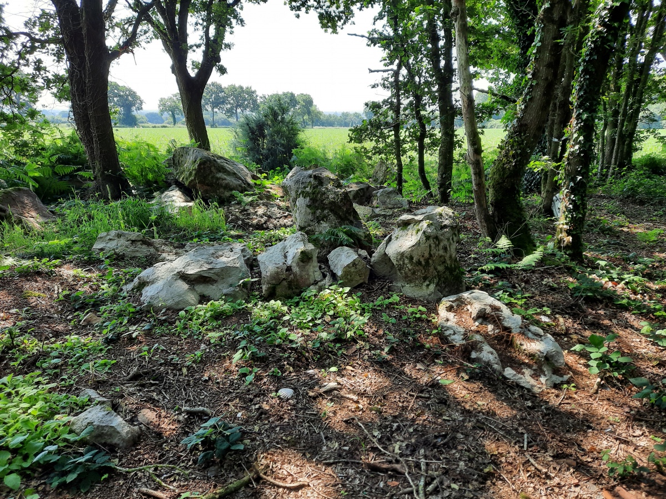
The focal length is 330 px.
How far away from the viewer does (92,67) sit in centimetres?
738

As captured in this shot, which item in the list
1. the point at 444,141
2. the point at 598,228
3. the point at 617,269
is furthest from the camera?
the point at 444,141

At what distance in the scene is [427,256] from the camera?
13.0 feet

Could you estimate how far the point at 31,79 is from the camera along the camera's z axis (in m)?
9.05

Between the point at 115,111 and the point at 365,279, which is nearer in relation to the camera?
the point at 365,279

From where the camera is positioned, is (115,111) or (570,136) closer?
(570,136)

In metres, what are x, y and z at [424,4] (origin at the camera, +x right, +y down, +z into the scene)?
(2.08, -5.60, 7.51)

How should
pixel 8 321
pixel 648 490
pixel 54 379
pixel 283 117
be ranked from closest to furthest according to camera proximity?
pixel 648 490 → pixel 54 379 → pixel 8 321 → pixel 283 117

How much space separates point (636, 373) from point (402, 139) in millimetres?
7569

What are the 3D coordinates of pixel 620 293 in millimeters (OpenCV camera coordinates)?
(3518, 534, 4031)

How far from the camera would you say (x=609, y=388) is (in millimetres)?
2752

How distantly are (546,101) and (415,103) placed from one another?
451 centimetres

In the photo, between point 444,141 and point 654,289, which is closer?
point 654,289

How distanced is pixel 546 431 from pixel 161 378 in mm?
3131

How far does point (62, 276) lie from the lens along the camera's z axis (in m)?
4.65

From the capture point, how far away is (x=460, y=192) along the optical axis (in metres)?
9.39

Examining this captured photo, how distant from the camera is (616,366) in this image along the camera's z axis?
9.45 ft

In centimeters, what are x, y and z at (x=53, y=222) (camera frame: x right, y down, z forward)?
(-554, -53, 652)

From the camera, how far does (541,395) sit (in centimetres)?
270

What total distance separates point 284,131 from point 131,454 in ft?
42.4

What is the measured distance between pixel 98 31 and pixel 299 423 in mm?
9273

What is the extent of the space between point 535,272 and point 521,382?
7.26ft

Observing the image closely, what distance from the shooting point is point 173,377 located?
297cm
